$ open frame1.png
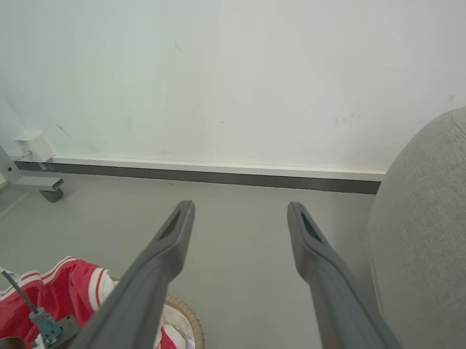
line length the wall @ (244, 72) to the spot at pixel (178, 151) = 0.304 metres.
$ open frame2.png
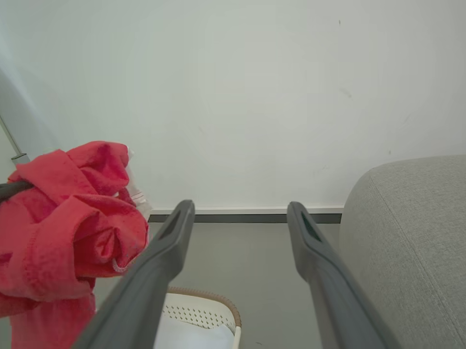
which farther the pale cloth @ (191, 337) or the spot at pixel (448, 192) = The pale cloth @ (191, 337).
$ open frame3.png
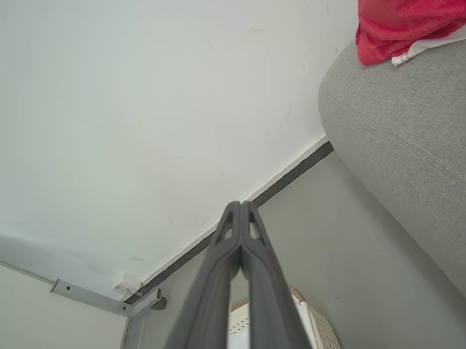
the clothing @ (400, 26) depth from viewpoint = 0.239 metres.
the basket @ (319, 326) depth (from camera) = 0.363 metres.
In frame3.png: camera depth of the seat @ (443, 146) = 0.193 metres.
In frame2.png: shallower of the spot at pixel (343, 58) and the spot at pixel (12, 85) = The spot at pixel (343, 58).
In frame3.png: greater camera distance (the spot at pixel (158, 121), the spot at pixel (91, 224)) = The spot at pixel (91, 224).
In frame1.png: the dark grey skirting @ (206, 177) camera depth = 0.739 metres.
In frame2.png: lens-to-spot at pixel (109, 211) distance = 0.235 metres.
